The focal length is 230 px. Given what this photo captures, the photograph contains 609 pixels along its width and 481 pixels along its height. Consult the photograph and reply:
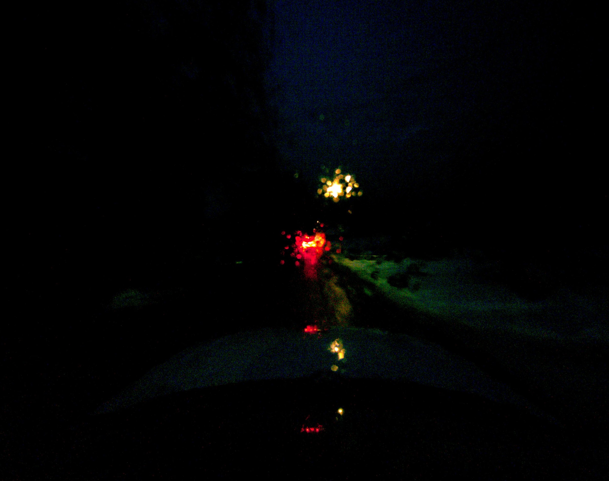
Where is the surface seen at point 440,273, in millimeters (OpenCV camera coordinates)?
(5127, 1322, 8896)

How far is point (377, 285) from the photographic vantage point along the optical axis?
7.22 metres

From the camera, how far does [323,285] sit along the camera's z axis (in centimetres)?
778

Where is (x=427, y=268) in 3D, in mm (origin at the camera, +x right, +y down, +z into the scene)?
(5206, 1286, 9990)

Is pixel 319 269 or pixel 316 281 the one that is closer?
pixel 316 281

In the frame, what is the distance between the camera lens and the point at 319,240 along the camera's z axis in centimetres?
7251

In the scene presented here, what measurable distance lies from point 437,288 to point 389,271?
11.9 feet

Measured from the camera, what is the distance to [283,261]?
1741 centimetres

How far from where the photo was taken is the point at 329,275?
9.72 meters

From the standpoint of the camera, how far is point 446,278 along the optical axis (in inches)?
302

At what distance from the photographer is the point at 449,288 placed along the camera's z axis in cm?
623

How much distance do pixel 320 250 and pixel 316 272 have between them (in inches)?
2424

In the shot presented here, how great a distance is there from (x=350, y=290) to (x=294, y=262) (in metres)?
9.04

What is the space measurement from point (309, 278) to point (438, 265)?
21.6 feet

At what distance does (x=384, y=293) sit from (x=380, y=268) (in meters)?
5.48

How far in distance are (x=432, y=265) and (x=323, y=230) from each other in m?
61.4

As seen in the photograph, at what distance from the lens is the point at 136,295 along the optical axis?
6.57m

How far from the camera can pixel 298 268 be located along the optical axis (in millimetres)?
12411

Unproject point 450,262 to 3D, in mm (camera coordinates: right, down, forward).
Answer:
(7492, 1200, 12035)
